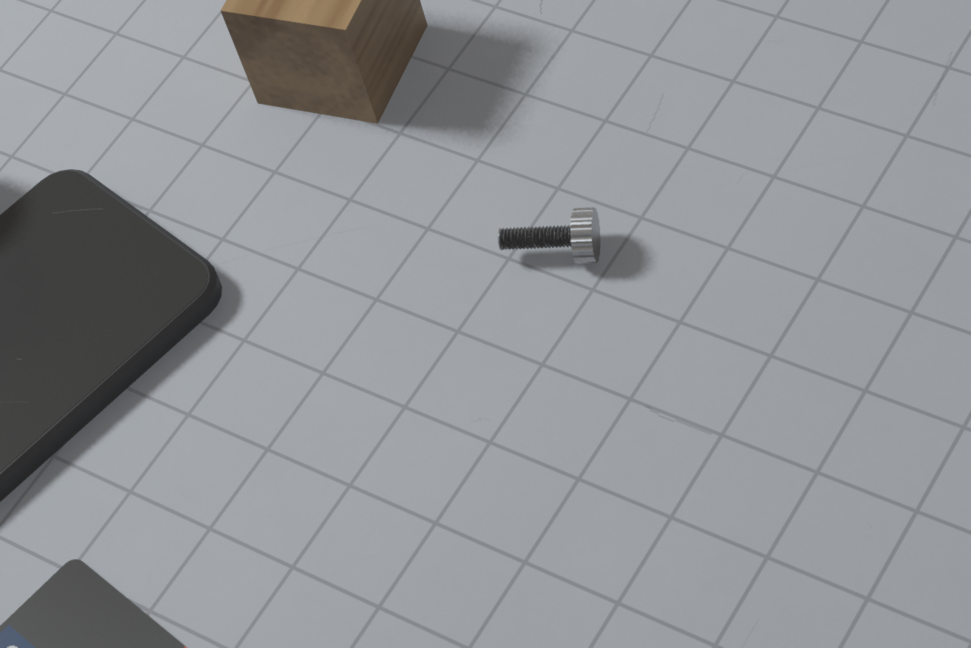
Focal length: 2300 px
From the viewpoint of this photo, point 287,17 is 618 millimeters away.
The distance from the camera to the block at 325,51 is 623 millimeters.
The camera sees point 305,80 at a depth of 637 millimeters.
Point 719,83 lies at roughly 626 millimeters from the camera.
In camera coordinates, point 19,347 has a depth of 607 millimeters.
The camera's distance to point 435,36 is greater than its distance to point 204,550 by 90 millimeters.
The camera is separated from the bolt at 557,236 by 593 millimeters.
